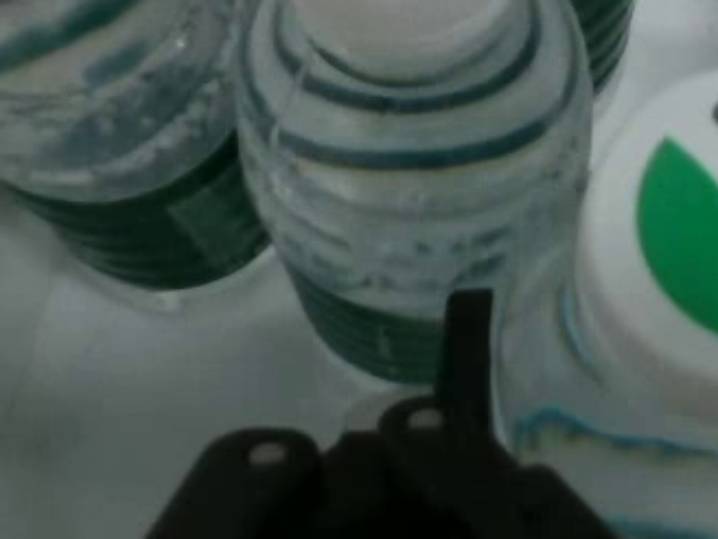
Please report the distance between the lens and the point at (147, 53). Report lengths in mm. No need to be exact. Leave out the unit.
209

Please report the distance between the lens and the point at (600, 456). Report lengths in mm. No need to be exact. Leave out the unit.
152

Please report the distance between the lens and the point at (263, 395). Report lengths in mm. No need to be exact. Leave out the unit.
327

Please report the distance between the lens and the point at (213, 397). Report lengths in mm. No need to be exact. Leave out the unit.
327

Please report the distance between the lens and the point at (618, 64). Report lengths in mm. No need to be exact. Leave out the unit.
311

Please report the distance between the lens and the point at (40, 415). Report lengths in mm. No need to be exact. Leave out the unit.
329

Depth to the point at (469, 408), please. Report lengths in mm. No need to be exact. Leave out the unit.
147

